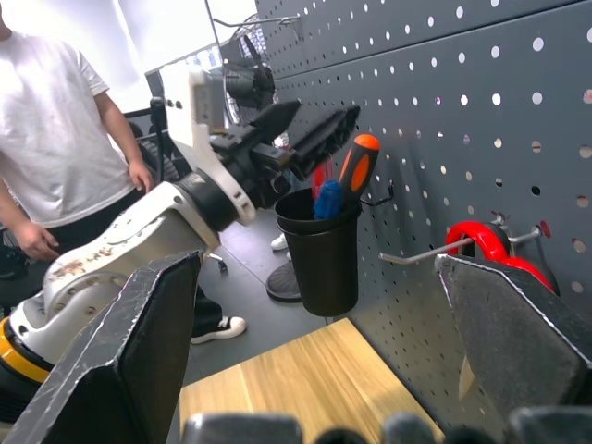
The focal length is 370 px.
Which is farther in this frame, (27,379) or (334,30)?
(334,30)

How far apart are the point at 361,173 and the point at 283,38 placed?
0.989 ft

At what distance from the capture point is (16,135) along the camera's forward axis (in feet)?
3.478

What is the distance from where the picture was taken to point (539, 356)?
67 millimetres

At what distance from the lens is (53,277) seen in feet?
0.745

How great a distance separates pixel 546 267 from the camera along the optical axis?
213mm

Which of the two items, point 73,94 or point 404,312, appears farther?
point 73,94

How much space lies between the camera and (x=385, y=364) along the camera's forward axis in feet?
1.554

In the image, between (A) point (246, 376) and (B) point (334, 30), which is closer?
(B) point (334, 30)

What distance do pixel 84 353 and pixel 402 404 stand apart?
432 mm

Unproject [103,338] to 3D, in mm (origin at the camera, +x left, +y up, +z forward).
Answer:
(33, -20, 63)

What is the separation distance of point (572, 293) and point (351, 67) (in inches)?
10.53

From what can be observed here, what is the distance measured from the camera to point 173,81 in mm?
249

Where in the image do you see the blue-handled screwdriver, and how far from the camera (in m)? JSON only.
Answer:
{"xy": [326, 199], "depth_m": 0.318}

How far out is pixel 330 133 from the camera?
310mm

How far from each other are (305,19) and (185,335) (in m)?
0.430

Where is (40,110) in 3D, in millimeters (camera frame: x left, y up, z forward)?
(750, 337, 1078)

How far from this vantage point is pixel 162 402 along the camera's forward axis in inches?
2.80

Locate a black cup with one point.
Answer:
[318, 254]
